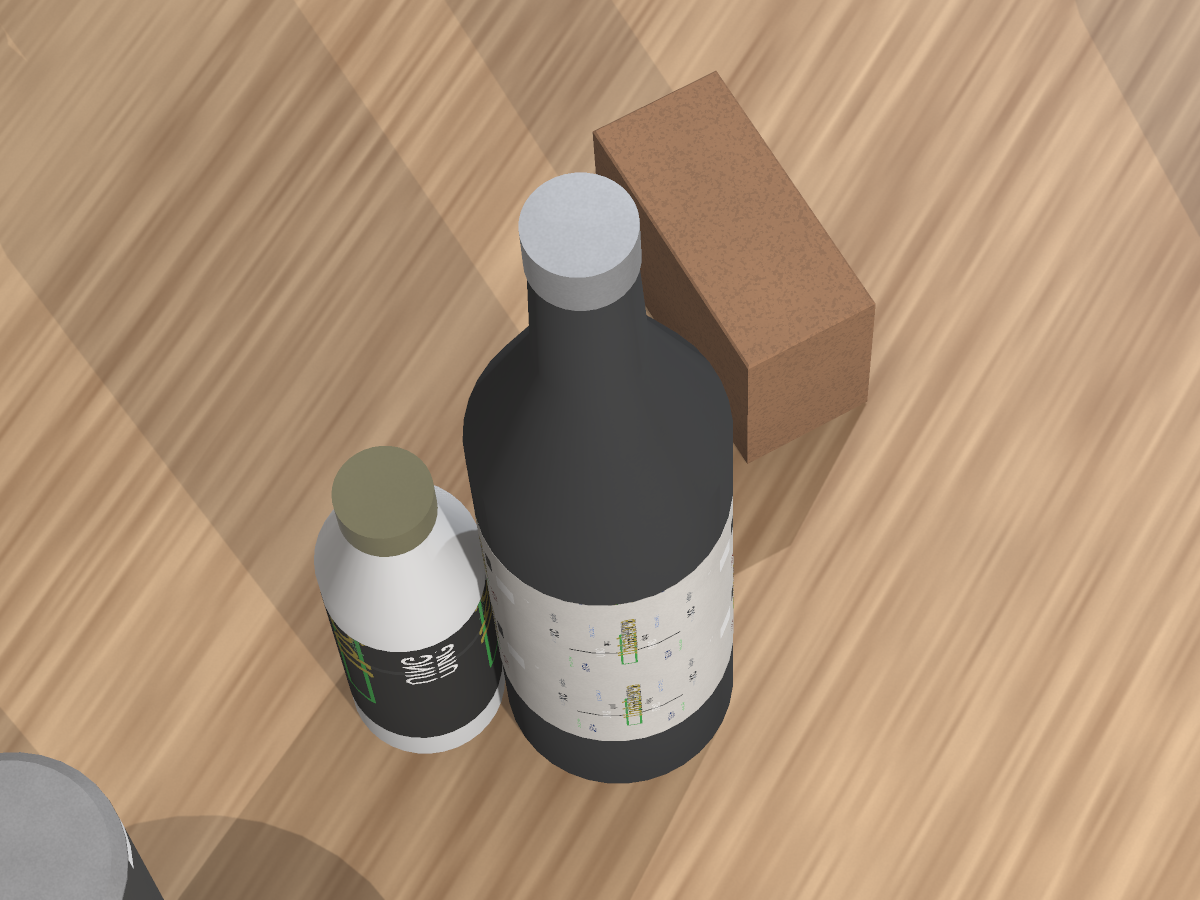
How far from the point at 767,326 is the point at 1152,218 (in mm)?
177

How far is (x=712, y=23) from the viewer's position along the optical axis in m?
1.14

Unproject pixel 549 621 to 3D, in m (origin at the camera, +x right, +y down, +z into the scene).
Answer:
(-0.015, 0.050, 0.898)

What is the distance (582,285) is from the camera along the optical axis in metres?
0.76

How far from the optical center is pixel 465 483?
106.3cm

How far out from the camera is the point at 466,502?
41.72 inches

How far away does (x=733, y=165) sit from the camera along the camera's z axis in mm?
1030

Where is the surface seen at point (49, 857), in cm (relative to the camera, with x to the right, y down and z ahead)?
(-16.0, 11.8, 89.4)

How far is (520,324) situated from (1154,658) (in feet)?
0.82

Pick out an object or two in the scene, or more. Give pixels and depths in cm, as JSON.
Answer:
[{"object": "bottle", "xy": [409, 603], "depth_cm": 91.9}]

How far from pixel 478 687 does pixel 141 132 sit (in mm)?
271

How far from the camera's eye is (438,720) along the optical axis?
99.4 centimetres

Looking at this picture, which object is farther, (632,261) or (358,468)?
(358,468)

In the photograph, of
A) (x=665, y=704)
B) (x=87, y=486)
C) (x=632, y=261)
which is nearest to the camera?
(x=632, y=261)

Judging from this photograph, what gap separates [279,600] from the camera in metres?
1.05

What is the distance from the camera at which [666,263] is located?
1.03 m

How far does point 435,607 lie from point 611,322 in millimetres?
174

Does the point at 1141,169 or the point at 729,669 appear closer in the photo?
the point at 729,669
